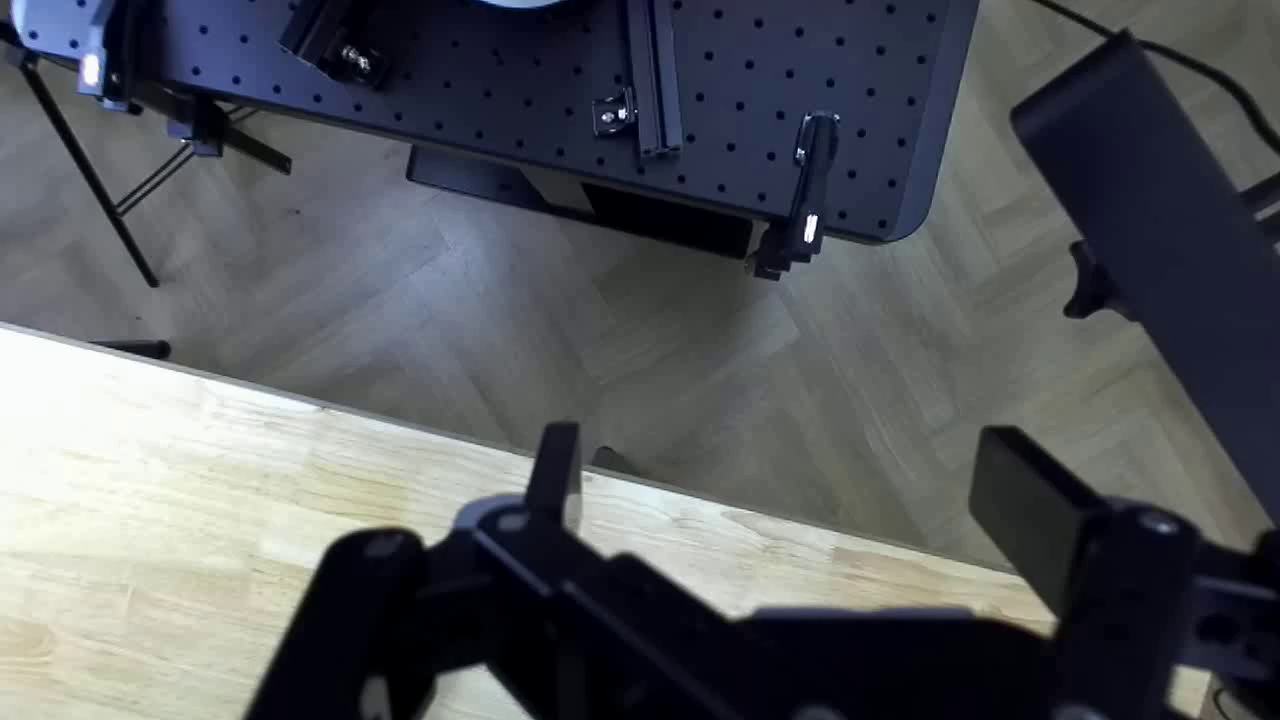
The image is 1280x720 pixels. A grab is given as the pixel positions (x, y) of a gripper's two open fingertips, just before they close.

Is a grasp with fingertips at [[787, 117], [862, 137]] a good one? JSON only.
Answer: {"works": false, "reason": "off_balance"}

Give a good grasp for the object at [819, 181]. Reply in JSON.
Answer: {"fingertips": [[781, 183], [835, 193]]}

